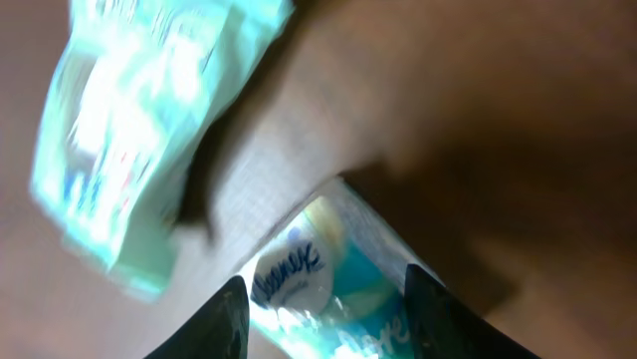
Q1. From this vantage point, how far off is pixel x=322, y=199? In m, please. Tell me briefly.
A1. 0.111 m from the camera.

Q2. Looking at this photo, what's the depth of pixel x=512, y=334? In m, please. Answer in a sentence.
A2. Its depth is about 0.114 m.

Q3. How far does the camera sit from pixel x=390, y=140? In m, please. Tell me briefly.
A3. Approximately 0.107 m.

Q4. What depth does the camera see pixel x=490, y=224 at? In m, please. Tell me briefly.
A4. Somewhere near 0.105 m.

Q5. How far back from the lens is pixel x=378, y=249? In m, please. Tell me briefly.
A5. Estimated at 0.104 m.

Q6. How far is pixel x=351, y=201 from me, looking through this camera? In m, please. Tell me briefly.
A6. About 0.110 m from the camera.

Q7. Please tell me the depth of pixel x=490, y=252 as seen from the camera. In m, please. Tell me briefly.
A7. About 0.108 m.

